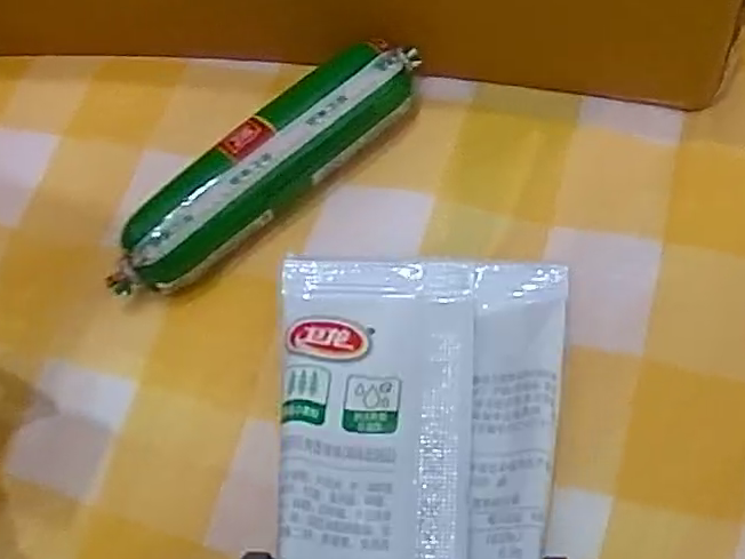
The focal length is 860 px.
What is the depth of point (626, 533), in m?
0.174
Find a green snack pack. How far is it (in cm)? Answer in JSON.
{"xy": [279, 153], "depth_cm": 19.7}
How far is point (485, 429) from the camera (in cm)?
15.3
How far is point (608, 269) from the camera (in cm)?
19.8
